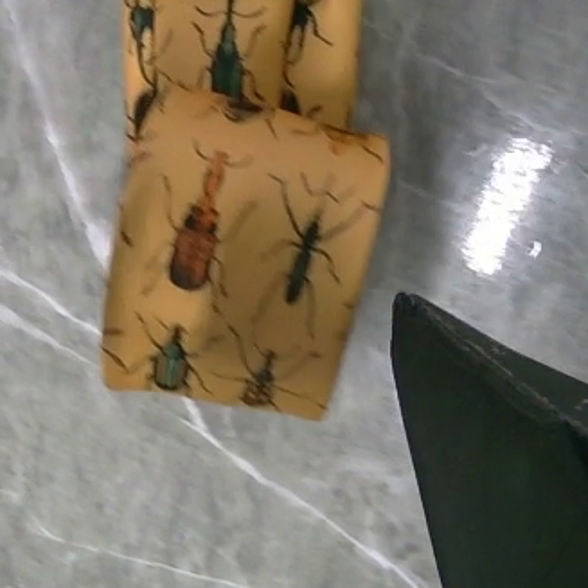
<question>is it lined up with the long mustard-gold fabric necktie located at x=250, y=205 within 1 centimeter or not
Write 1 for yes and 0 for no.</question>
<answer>0</answer>
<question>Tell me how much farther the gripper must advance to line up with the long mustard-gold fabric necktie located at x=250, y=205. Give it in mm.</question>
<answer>Approx. 11 millimeters.</answer>
